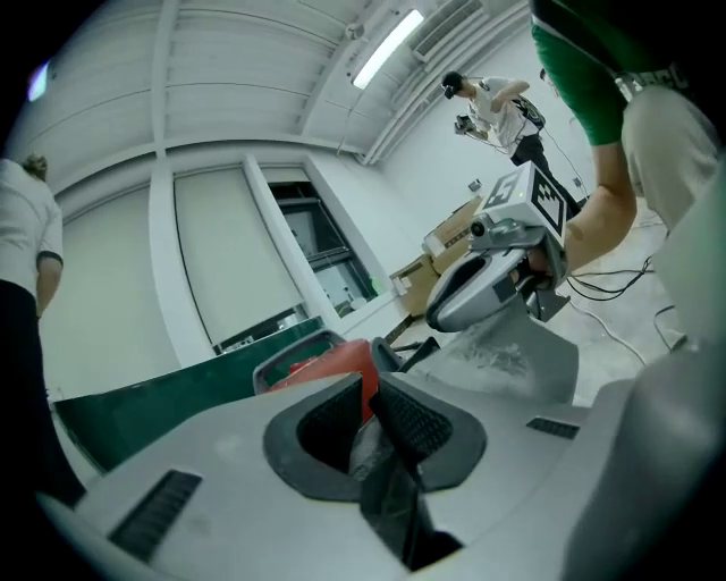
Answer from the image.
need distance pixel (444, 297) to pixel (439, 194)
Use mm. 2825mm
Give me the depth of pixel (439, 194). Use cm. 232.9cm
